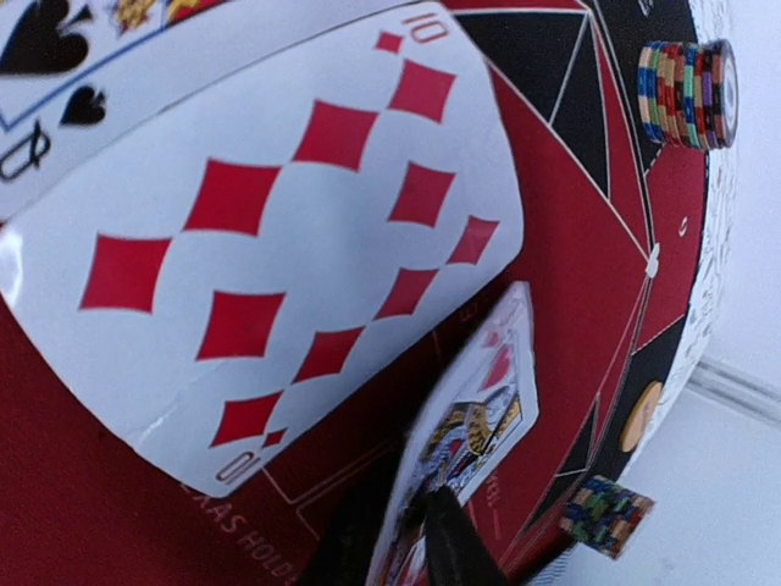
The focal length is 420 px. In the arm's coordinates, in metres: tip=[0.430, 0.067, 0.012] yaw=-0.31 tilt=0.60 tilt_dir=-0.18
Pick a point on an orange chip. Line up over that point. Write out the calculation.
Orange chip: at (640, 415)
Spot straight below the gripper: (397, 503)
Offset right in the image ≈ 0.175 m
Offset up in the image ≈ -0.066 m, ignoring height (the point only appears above the landing spot because of the viewpoint)
Image right, in the arm's axes = (cos(yaw), sin(yaw)) = (cos(-0.31), sin(-0.31)) = (0.952, -0.305)
Image up, in the arm's axes = (-sin(yaw), cos(yaw)) = (0.305, 0.952)
Move = offset right * image right + offset up * image up = 0.175 * (0.952, -0.305) + (-0.066) * (0.305, 0.952) = (0.146, -0.116) m
Target = tip + move = (0.430, 0.067) + (0.146, -0.116) = (0.576, -0.049) m
Distance to move = sqrt(0.146^2 + (-0.116)^2) = 0.186 m
Already lined up (within 0.02 m)? 0.186 >= 0.02, so no
